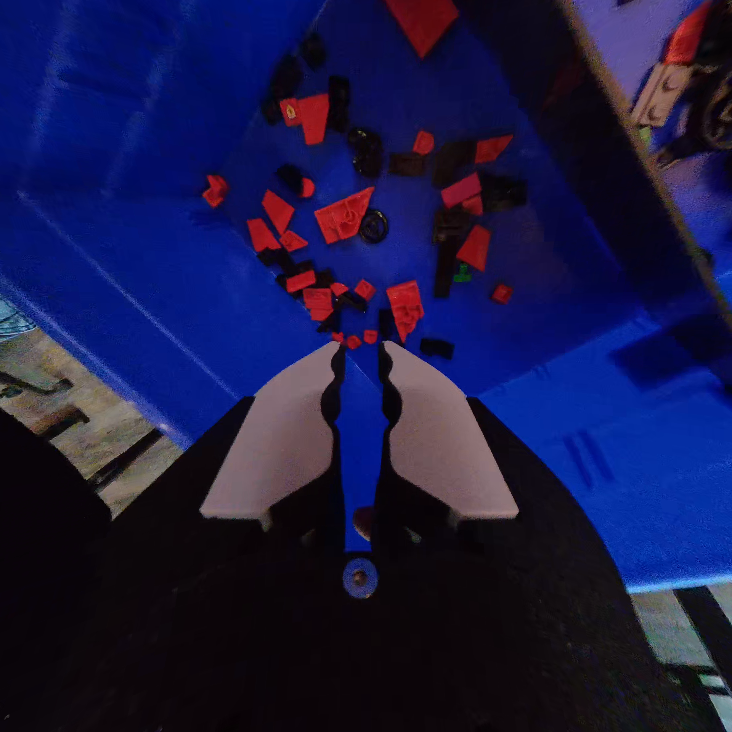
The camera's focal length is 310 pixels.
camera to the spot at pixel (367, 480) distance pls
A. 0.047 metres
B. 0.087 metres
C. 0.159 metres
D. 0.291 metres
C.
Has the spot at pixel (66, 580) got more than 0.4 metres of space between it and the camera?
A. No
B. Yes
A.
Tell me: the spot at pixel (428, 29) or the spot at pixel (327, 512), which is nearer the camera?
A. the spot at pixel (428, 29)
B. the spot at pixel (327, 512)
B.
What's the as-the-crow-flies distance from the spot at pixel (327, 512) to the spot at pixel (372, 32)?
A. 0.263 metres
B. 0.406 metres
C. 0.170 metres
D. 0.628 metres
C.
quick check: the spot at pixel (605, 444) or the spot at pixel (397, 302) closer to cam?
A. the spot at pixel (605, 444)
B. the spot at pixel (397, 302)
A.
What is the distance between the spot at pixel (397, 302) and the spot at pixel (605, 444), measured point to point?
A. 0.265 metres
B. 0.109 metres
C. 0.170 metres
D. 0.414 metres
B.
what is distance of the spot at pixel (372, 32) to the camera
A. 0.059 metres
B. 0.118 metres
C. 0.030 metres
B.
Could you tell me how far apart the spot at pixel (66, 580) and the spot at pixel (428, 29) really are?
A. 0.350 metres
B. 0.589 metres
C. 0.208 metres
A.
